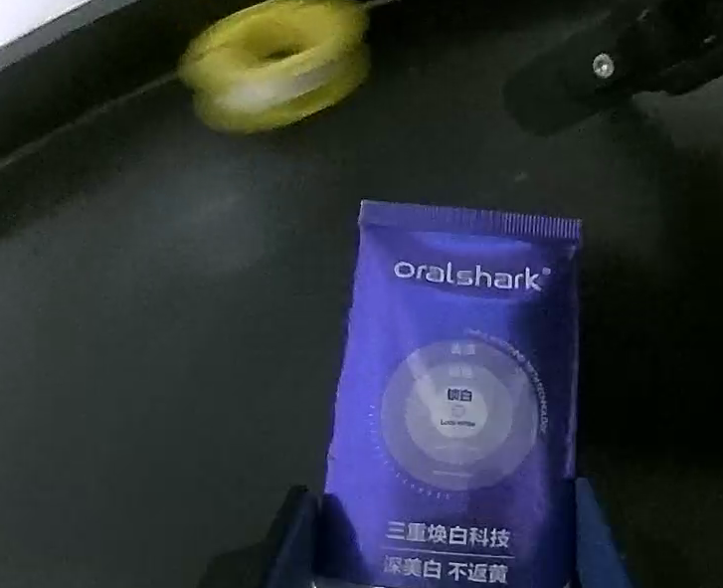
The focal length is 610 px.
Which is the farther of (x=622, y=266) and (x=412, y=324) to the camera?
(x=622, y=266)

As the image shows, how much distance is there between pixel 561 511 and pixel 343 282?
0.273ft

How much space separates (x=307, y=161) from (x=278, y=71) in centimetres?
3.2

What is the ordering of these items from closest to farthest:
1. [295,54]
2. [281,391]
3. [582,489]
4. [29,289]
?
[582,489] → [281,391] → [29,289] → [295,54]

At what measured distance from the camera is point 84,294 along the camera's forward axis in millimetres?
169

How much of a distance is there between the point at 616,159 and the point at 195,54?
0.157m

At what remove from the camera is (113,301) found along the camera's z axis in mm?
166

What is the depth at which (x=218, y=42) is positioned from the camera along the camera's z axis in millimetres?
195

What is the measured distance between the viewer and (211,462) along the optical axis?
0.453 ft

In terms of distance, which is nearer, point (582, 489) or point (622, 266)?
point (582, 489)

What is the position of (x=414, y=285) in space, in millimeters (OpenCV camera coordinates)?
(10, -2, 120)

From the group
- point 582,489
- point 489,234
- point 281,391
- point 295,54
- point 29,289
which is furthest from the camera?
point 295,54

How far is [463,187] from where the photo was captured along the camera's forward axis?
0.560 feet

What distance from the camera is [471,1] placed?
222 millimetres

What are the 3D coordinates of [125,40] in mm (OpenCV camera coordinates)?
(-89, -94, 200)

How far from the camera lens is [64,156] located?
0.664ft

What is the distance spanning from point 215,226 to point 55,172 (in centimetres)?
7.7

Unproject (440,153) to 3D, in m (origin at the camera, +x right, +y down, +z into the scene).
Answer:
(0.023, -0.042, 0.179)

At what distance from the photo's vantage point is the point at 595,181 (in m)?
0.168

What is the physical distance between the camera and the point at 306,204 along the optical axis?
174mm

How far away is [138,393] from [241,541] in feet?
0.158

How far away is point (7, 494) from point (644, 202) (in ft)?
0.649

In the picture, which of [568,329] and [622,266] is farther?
[622,266]
